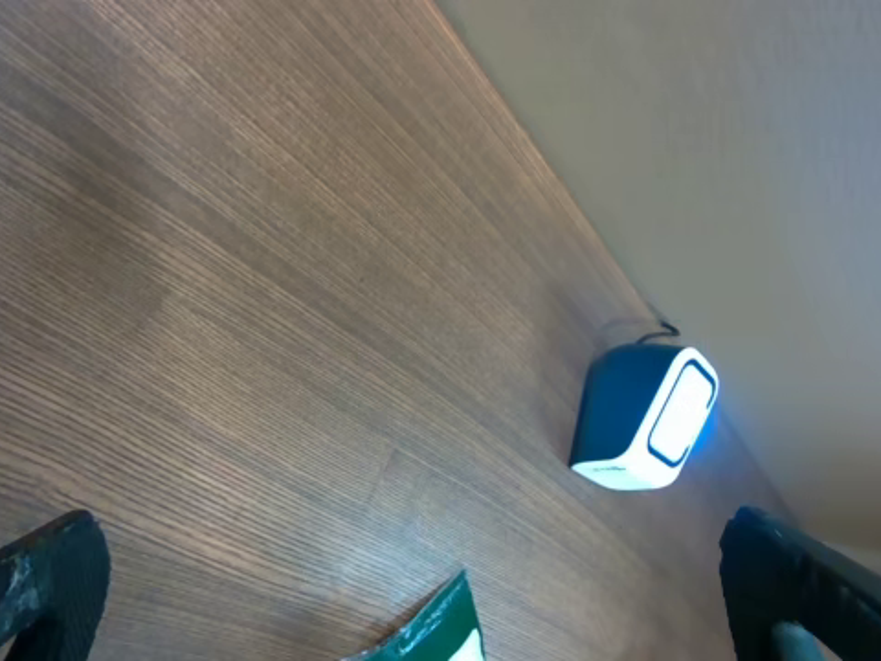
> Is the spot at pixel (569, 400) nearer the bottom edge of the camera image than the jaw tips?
No
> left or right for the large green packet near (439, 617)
Right
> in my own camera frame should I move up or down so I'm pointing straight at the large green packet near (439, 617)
Down
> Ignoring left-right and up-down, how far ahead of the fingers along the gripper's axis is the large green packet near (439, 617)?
190 millimeters
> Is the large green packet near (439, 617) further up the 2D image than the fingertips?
No
